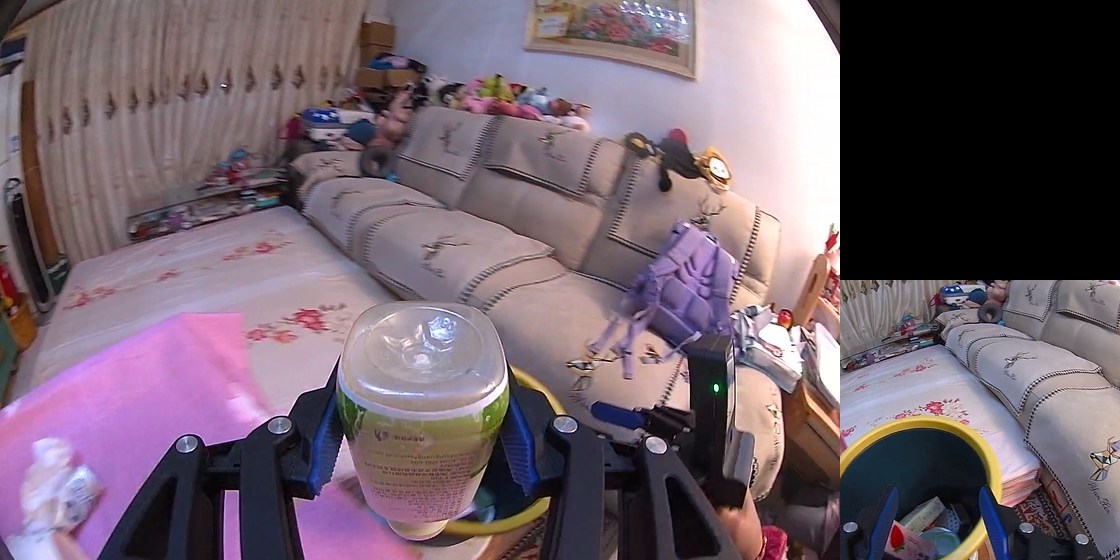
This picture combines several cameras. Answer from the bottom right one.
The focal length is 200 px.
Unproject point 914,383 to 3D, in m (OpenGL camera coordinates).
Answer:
(-0.513, 0.298, -1.493)

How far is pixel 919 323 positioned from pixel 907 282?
634 mm

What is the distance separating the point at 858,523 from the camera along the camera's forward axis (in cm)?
6.5

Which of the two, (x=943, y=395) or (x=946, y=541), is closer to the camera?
(x=946, y=541)

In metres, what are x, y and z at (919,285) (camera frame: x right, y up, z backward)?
(-0.686, 1.867, -2.099)

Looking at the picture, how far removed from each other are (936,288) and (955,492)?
2751 millimetres

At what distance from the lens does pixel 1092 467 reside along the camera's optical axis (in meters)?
0.515

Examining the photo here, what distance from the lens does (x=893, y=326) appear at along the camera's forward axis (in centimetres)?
236.0

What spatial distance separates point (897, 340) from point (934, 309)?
2.277 ft

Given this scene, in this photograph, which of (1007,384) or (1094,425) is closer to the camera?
(1094,425)

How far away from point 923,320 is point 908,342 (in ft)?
1.625

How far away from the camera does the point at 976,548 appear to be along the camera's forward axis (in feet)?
0.499

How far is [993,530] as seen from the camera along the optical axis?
0.276 ft

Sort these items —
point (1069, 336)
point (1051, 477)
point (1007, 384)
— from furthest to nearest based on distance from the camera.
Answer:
point (1069, 336) > point (1007, 384) > point (1051, 477)

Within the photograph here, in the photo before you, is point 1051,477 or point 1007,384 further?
point 1007,384

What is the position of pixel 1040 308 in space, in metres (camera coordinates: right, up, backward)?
(0.539, 0.918, -1.382)

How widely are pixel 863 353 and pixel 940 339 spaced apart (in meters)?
0.999

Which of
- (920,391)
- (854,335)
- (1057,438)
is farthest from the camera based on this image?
(854,335)

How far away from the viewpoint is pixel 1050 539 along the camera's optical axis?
2.81 inches

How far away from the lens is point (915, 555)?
0.223 metres

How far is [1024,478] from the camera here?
80.3cm

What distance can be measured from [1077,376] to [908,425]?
0.836 metres

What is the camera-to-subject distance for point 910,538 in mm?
232
